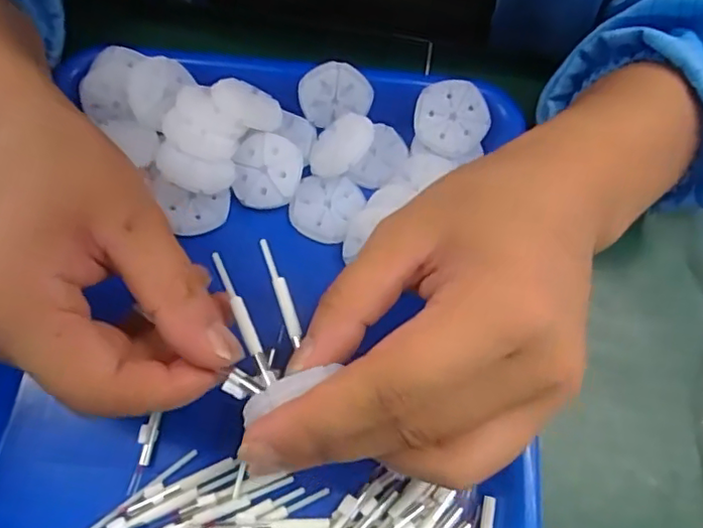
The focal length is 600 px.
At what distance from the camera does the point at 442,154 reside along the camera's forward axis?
1.036 ft

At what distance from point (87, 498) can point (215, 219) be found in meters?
0.138

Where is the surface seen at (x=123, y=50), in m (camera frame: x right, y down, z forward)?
(-0.118, -0.110, 0.305)

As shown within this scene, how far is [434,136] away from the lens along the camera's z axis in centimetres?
31.3

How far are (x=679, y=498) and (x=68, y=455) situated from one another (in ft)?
0.897

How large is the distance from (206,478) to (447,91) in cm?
22.0

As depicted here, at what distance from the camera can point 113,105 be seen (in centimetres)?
30.8

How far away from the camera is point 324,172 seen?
30.5 centimetres

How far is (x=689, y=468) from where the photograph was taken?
282mm

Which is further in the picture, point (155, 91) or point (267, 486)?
point (155, 91)

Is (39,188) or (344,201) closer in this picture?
(39,188)

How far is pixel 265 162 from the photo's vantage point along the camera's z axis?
0.989 ft

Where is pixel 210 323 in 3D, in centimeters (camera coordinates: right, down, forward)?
(-4.7, 2.0, 20.0)

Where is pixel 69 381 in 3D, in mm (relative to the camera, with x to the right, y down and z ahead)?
(-86, 36, 180)

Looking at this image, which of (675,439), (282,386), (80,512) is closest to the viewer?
(282,386)

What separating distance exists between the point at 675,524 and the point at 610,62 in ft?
0.698

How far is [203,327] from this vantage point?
19.8 centimetres

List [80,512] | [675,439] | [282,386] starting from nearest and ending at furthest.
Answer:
1. [282,386]
2. [80,512]
3. [675,439]

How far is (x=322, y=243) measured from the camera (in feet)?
0.986

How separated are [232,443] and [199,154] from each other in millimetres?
135

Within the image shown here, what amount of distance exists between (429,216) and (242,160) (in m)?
0.130

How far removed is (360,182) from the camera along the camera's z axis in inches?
12.34

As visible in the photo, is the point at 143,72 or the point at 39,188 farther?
the point at 143,72
